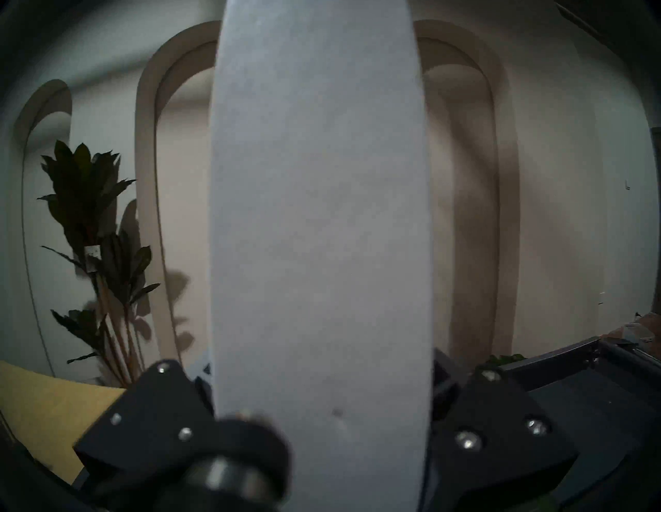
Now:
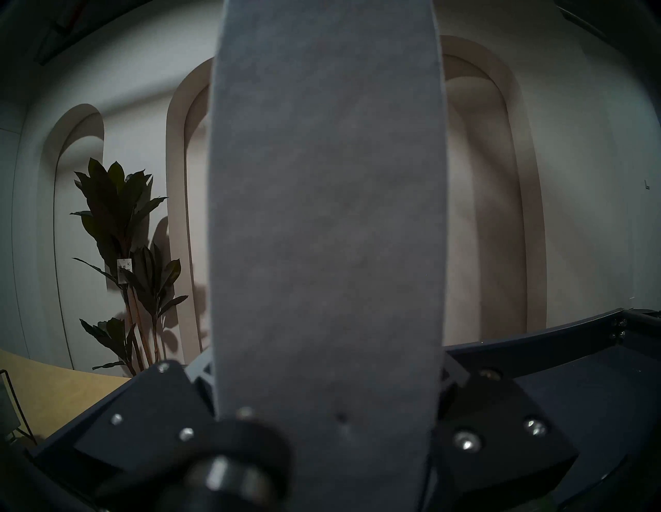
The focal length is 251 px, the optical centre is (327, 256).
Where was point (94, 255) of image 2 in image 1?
[61, 242]
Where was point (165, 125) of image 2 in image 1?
[135, 100]
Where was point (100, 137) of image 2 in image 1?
[68, 113]
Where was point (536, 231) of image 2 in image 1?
[511, 226]
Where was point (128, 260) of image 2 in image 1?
[96, 247]
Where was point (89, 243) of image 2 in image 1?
[56, 229]
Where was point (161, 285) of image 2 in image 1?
[131, 273]
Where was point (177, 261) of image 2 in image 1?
[147, 248]
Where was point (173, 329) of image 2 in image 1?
[145, 318]
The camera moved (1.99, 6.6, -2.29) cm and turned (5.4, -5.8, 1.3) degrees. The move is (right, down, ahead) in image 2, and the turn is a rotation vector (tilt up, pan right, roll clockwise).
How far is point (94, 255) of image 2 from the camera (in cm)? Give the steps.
Match in image 1: (61, 242)
Lens distortion: too large to triangulate
Estimated depth ≈ 153.2 cm
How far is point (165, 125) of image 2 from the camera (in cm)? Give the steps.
Match in image 1: (135, 100)
Lens distortion: too large to triangulate
Estimated depth ≈ 129.7 cm
